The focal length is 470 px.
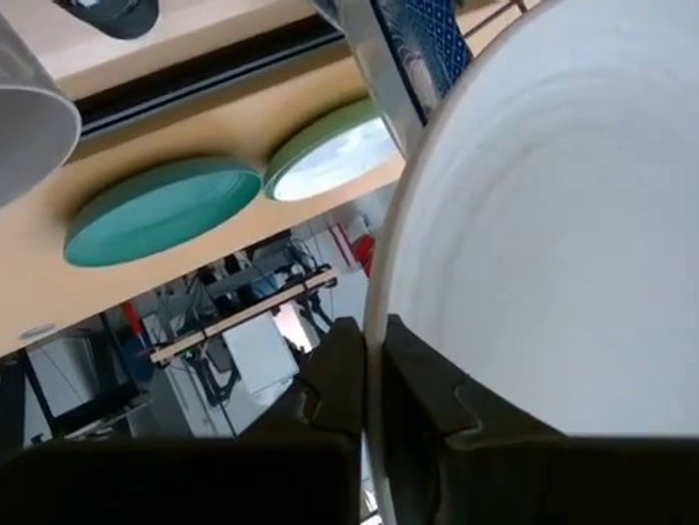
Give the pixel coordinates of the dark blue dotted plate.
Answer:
(424, 41)

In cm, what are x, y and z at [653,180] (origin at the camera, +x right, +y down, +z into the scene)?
(9.3, -2.5, 15.2)

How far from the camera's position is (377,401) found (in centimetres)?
8.8

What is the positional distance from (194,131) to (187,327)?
2.655 metres

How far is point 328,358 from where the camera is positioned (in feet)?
0.262

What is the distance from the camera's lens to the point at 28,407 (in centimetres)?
289.8

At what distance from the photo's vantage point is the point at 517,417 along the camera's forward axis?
6.3 centimetres

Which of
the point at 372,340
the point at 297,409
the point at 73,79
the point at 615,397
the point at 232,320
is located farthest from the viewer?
the point at 232,320

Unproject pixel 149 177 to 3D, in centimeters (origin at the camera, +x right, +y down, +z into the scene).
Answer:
(-20.5, -8.7, 46.5)

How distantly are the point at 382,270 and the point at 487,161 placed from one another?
49mm

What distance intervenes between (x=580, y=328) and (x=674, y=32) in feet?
0.276

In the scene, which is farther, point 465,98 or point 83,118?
point 83,118

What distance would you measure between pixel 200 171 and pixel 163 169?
37 mm

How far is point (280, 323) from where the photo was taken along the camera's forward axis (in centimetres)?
315.0

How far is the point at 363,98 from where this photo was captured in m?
0.594

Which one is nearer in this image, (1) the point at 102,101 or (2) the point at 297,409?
(2) the point at 297,409

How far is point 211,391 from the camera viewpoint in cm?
315.8

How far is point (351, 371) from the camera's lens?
0.248ft
